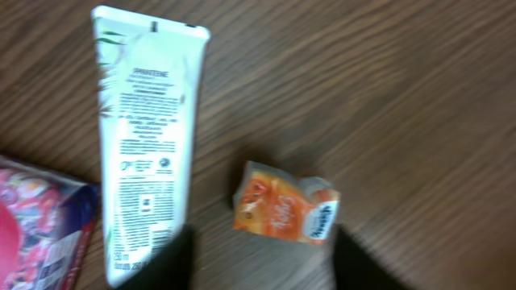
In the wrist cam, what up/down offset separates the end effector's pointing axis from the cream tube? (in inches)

Up 2.1 in.

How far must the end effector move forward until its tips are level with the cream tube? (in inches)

About 4.8 in.

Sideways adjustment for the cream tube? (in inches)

Left 3.0 in.

